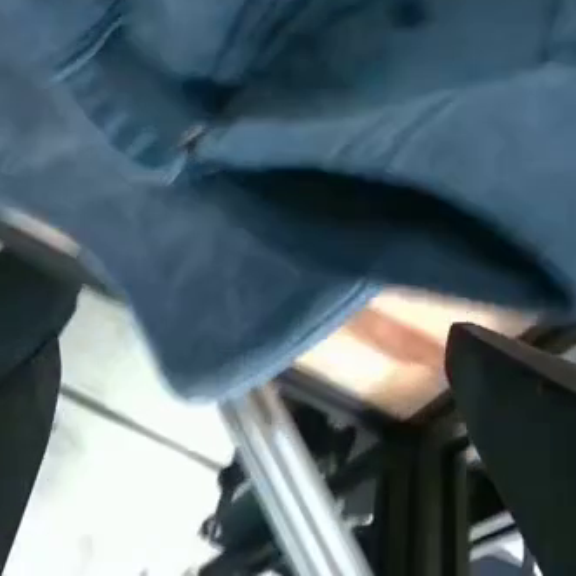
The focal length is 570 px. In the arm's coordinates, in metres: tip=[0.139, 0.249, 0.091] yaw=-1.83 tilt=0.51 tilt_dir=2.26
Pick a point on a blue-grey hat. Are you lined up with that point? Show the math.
Blue-grey hat: at (286, 159)
Where the gripper would land: (316, 202)
Offset right in the image ≈ -0.008 m
Offset up in the image ≈ 0.015 m
Image right, in the arm's axes = (cos(yaw), sin(yaw)) = (cos(-1.83), sin(-1.83)) = (-0.256, -0.967)
Image up, in the arm's axes = (-sin(yaw), cos(yaw)) = (0.967, -0.256)
Move = offset right * image right + offset up * image up = -0.008 * (-0.256, -0.967) + 0.015 * (0.967, -0.256) = (0.017, 0.004) m
New position = tip + move = (0.139, 0.249) + (0.017, 0.004) = (0.156, 0.253) m
Distance to move = sqrt(0.017^2 + 0.004^2) = 0.017 m
Lined up (within 0.02 m)? 0.017 < 0.02, so yes
